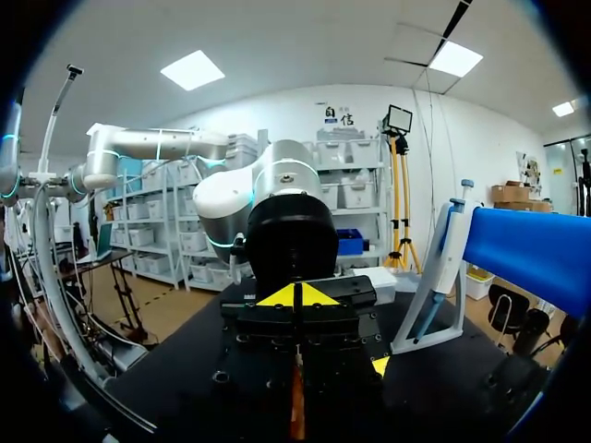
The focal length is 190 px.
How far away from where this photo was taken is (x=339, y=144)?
1.744 metres

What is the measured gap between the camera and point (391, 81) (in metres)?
1.950

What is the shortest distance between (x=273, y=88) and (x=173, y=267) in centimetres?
273.2

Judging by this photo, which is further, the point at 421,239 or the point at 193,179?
the point at 421,239

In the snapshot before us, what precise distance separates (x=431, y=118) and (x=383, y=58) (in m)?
1.116

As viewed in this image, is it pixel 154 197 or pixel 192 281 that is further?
pixel 154 197

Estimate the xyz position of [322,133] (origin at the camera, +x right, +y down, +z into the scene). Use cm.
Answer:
(28.5, -101.7, 224.1)

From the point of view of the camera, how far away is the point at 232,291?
595 millimetres

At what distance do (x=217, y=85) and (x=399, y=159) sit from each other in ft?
8.123

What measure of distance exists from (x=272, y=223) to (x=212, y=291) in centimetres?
245.9

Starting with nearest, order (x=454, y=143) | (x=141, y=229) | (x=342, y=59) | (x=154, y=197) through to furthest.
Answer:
(x=342, y=59)
(x=454, y=143)
(x=141, y=229)
(x=154, y=197)

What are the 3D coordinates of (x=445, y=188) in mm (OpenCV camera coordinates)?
(1960, -365, 2064)

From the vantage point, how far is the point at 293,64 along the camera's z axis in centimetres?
173.4

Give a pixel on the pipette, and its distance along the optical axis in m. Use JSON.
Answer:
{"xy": [443, 259], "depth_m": 0.183}

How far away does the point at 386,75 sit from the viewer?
5.997 ft

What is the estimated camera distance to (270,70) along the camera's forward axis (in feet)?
5.984

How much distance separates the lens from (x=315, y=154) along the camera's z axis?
6.101 ft

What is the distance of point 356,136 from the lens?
7.148ft
